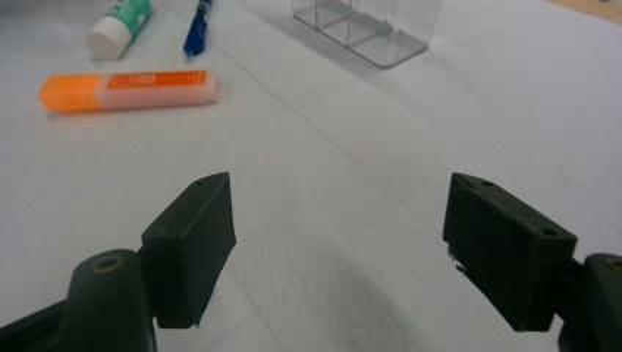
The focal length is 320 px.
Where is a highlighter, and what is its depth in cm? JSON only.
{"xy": [126, 88], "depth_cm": 21.4}
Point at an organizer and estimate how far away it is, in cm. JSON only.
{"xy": [367, 30], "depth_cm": 26.3}
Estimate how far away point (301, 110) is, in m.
0.222
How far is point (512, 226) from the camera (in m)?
0.073
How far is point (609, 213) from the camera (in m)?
0.169
